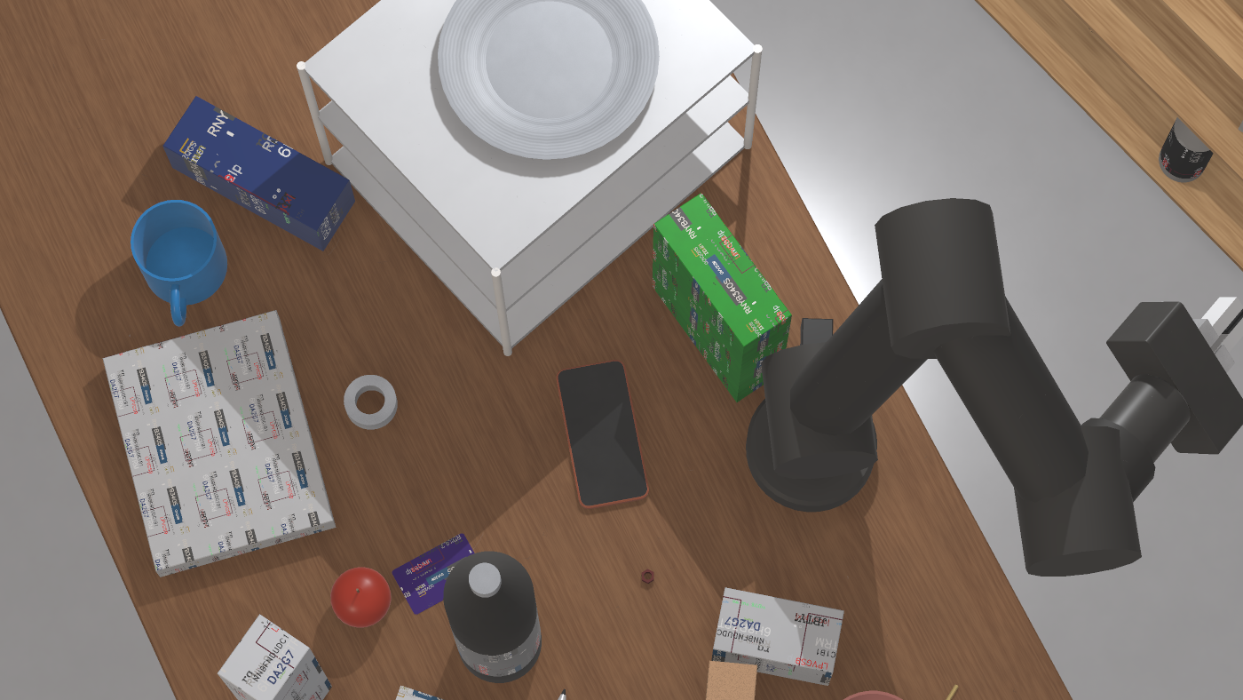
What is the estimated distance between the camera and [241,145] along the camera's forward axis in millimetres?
3069

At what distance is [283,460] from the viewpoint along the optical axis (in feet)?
9.866

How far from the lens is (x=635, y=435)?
9.963ft

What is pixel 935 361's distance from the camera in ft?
12.359

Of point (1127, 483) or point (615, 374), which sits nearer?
point (1127, 483)

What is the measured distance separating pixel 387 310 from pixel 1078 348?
1096mm

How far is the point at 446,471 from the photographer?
3.035 m

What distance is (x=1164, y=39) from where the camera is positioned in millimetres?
3655

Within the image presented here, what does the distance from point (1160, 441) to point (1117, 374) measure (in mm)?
1169

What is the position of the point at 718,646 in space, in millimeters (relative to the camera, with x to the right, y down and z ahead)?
(99, 301, 2902)

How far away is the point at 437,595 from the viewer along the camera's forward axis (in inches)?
117.94

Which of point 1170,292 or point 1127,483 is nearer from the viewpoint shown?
point 1127,483

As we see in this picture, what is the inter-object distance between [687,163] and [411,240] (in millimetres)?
313

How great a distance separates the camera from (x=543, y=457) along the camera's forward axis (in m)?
3.039

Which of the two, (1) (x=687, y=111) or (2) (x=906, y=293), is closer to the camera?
(2) (x=906, y=293)

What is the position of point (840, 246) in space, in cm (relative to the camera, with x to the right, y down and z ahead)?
(29.2, -13.8, 381.3)

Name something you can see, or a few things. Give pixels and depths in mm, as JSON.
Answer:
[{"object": "box", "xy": [259, 173], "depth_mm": 3059}]

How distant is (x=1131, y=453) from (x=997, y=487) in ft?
3.762
